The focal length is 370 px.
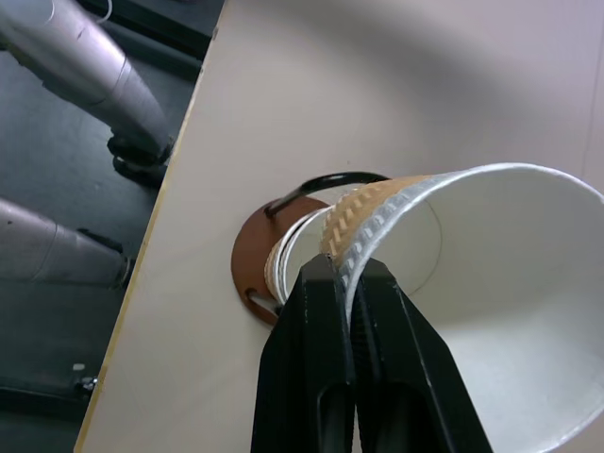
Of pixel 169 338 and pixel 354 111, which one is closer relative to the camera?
pixel 169 338

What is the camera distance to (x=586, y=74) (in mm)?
408

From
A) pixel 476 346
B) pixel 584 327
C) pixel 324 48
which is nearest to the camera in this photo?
pixel 584 327

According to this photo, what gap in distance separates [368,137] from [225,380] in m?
0.23

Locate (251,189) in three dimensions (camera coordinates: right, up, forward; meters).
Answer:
(-0.037, 0.030, 0.297)

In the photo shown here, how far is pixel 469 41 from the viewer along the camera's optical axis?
0.37 m

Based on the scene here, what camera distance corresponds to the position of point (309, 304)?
0.07 meters

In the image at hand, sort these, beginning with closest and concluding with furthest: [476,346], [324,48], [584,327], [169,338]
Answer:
[584,327] → [476,346] → [169,338] → [324,48]

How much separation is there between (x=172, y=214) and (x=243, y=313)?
92 mm

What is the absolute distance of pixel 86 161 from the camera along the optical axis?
982mm

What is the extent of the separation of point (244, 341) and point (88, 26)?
385 mm

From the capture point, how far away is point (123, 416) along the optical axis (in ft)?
0.84

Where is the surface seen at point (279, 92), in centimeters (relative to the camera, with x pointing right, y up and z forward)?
(-1.5, 11.3, 31.2)

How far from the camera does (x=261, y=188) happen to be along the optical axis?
29.9 centimetres

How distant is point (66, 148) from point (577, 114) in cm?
107.6

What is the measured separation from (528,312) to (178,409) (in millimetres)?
243

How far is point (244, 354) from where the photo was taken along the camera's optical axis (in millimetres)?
282

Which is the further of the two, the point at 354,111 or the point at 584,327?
the point at 354,111

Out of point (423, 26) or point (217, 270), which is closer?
point (217, 270)

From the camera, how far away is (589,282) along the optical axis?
0.308 feet

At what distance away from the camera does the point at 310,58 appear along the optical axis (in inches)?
12.68

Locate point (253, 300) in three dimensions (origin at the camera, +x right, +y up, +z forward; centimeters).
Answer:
(-3.4, -5.6, 28.3)

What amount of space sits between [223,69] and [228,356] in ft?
0.74
